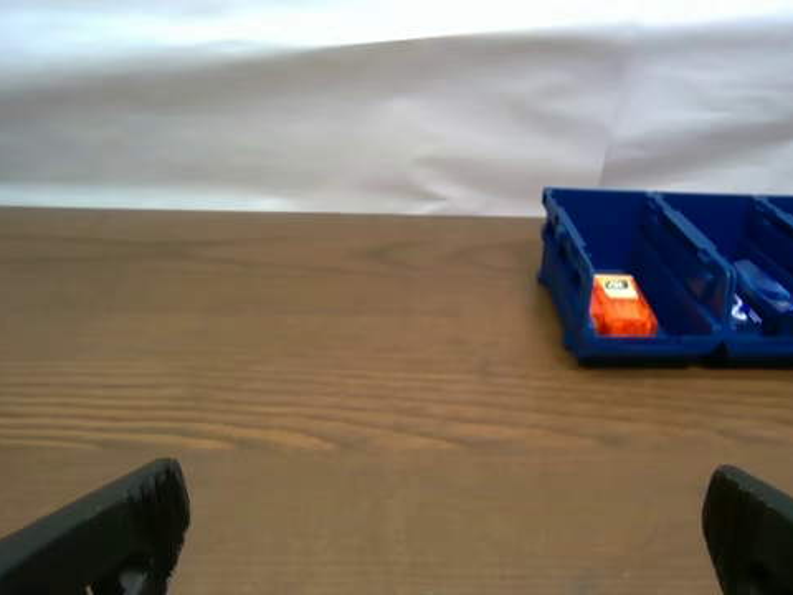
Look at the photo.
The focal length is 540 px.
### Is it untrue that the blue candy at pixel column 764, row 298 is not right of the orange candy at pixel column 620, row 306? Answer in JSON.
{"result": "yes"}

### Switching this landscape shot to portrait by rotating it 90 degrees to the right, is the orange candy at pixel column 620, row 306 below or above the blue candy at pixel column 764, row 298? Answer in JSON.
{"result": "above"}

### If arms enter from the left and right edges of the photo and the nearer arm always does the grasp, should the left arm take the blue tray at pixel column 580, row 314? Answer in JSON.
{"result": "no"}

